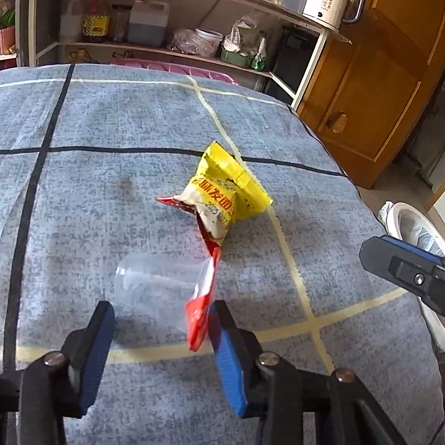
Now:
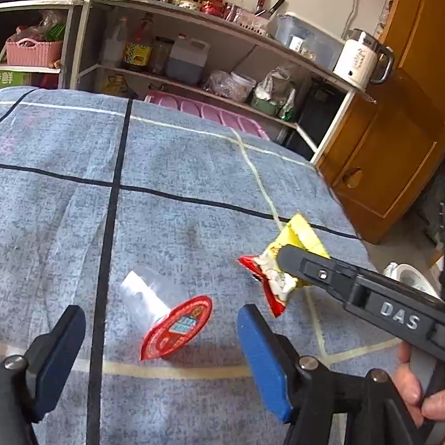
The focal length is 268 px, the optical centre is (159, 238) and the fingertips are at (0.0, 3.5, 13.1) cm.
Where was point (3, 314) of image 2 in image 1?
out of view
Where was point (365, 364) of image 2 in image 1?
[365, 325]
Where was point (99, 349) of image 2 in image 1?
[12, 333]
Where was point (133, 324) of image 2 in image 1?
[50, 300]
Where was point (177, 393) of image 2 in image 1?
[105, 382]
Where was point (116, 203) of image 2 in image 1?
[41, 167]
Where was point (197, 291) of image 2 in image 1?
[130, 251]
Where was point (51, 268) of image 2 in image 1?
out of view
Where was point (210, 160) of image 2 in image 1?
[158, 108]
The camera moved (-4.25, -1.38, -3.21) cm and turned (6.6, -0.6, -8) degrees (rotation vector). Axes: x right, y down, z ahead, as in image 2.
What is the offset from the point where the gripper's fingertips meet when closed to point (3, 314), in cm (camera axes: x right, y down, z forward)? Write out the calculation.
In image 1: out of view, so can't triangulate
Estimated depth ≈ 13.1 cm
Right of the camera ≈ -9.0 cm
Down from the camera ≈ 4.4 cm
From the fingertips = (right, down, depth) - fingertips = (-9.0, 4.4, 13.1) - (0.0, 3.5, 13.1) = (-9.0, 0.9, 0.0) cm
Is that point where the fingertips would close? no
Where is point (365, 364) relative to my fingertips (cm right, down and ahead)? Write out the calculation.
In image 1: (365, 325)
Lens distortion: too large to triangulate
Estimated depth ≈ 16.3 cm
Right of the camera ≈ 18.0 cm
Down from the camera ≈ 11.1 cm
From the fingertips = (right, down, depth) - fingertips = (18.0, 11.1, 16.3) - (0.0, 3.5, 13.1) = (18.0, 7.6, 3.2) cm
Is that point where the fingertips would close? no
